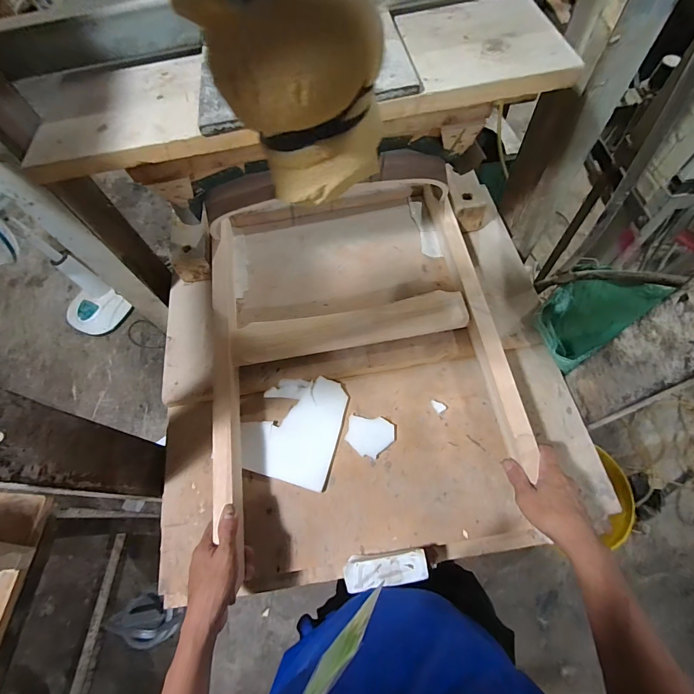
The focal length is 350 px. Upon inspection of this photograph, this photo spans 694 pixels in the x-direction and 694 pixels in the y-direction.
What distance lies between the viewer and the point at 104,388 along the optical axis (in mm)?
1674

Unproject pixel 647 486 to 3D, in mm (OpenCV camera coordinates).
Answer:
(1119, 519, 1320)

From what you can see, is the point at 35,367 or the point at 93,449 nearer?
the point at 93,449

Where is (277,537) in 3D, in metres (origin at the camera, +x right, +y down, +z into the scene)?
(-0.114, 0.314, 0.584)

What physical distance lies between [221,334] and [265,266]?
203mm

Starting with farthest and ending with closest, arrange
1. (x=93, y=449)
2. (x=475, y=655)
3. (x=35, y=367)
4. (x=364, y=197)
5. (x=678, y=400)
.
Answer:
1. (x=35, y=367)
2. (x=678, y=400)
3. (x=364, y=197)
4. (x=93, y=449)
5. (x=475, y=655)

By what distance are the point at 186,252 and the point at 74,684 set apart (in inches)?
55.46

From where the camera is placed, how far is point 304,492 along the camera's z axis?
0.609 meters

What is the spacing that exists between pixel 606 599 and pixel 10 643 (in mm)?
963

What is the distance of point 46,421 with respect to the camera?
445mm

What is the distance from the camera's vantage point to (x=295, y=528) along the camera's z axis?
1.930ft

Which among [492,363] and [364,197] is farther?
[364,197]

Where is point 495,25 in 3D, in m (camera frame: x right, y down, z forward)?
(0.189, -0.407, 0.449)

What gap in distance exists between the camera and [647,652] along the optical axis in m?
0.348

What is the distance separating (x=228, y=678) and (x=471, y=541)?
1145 mm

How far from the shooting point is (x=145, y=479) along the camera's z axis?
63.4 cm

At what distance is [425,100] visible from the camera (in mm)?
400

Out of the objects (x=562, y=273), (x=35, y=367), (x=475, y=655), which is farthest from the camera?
(x=35, y=367)

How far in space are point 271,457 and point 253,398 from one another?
115 mm

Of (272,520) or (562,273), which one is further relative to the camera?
(562,273)

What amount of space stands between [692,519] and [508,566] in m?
0.681

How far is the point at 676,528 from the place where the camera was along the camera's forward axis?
124.6cm

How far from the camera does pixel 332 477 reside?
2.022 feet
